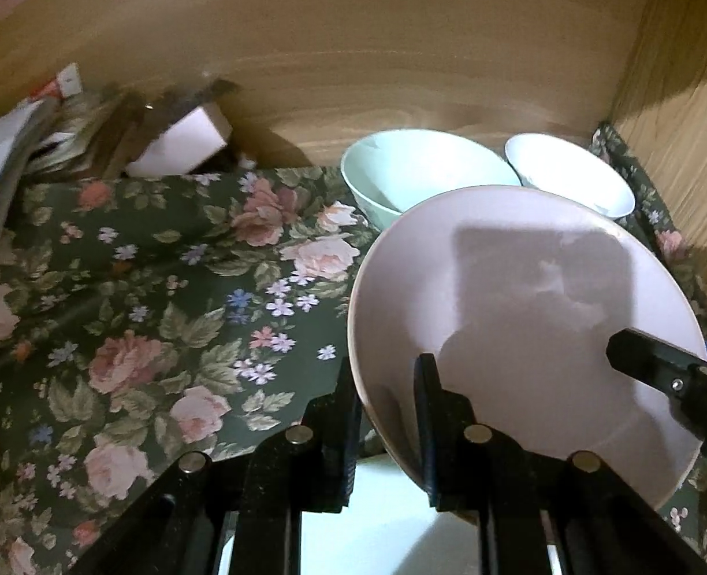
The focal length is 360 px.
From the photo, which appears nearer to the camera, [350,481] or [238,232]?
[350,481]

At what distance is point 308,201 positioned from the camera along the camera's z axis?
278 millimetres

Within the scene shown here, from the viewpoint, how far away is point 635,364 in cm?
11.4

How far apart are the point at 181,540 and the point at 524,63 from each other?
396mm

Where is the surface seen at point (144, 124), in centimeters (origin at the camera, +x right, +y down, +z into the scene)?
(-14.1, -10.4, 18.5)

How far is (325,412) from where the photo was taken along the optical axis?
9.2 centimetres

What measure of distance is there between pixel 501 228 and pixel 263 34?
22.6 centimetres

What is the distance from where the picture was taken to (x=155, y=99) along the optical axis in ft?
0.757

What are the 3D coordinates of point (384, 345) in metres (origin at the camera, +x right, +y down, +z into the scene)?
(0.011, 0.021, 0.128)

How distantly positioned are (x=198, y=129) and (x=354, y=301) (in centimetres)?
17.0

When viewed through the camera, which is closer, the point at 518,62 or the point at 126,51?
the point at 126,51

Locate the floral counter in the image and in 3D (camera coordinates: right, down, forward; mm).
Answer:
(158, 308), at (-138, 15, 223)

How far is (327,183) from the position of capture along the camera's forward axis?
0.933 feet

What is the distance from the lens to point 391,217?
0.232 meters

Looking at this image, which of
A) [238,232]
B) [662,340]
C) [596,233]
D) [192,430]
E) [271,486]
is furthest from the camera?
[238,232]

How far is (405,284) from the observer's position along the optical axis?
145 mm

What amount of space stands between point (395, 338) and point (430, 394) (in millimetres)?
43

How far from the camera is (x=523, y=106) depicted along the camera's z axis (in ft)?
1.005
